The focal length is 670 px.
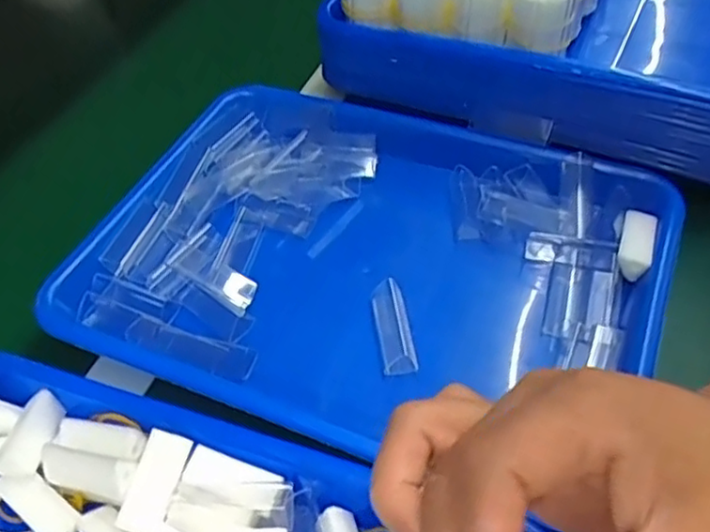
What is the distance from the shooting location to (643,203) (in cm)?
42.9

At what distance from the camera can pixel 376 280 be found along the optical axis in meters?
0.417

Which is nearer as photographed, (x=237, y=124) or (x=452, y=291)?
(x=452, y=291)

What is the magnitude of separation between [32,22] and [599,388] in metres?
1.619

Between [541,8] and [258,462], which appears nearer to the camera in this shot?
[258,462]

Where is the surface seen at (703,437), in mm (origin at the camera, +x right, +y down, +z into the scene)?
(95, 47, 183)

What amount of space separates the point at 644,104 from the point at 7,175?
1.657 metres

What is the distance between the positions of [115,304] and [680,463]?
323mm

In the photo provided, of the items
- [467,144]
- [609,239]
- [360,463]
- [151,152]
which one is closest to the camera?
[360,463]

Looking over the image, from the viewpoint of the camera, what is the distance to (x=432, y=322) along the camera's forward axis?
1.297ft

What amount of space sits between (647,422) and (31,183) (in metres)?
1.780

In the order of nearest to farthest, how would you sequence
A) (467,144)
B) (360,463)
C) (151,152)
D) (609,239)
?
(360,463), (609,239), (467,144), (151,152)

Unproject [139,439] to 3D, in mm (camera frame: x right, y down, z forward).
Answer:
(-104, 84, 319)

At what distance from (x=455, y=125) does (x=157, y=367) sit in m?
0.266

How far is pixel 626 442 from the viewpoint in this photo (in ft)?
0.569

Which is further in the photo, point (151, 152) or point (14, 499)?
point (151, 152)

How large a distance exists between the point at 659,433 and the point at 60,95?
1.681 meters

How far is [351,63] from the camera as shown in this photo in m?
0.491

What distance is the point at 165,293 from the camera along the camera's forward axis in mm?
407

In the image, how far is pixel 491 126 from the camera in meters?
0.473

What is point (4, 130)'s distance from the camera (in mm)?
1606

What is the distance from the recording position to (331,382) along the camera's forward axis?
376 millimetres

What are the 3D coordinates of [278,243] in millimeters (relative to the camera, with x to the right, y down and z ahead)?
(-51, -15, 447)
